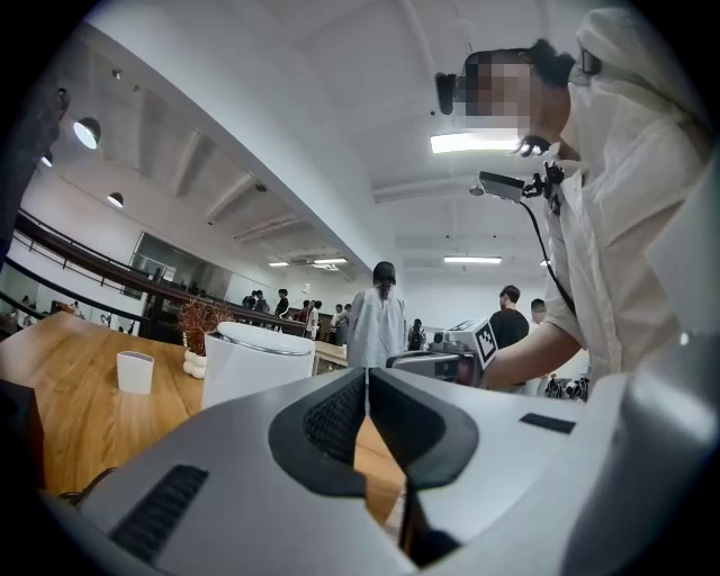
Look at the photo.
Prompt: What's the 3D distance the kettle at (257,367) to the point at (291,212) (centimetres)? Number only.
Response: 476.9

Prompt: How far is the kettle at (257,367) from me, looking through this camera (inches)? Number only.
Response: 6.2

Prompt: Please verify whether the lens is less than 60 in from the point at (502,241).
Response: No.

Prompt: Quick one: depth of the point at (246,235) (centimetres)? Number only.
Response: 518.8

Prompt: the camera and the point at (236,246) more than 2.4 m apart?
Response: Yes.

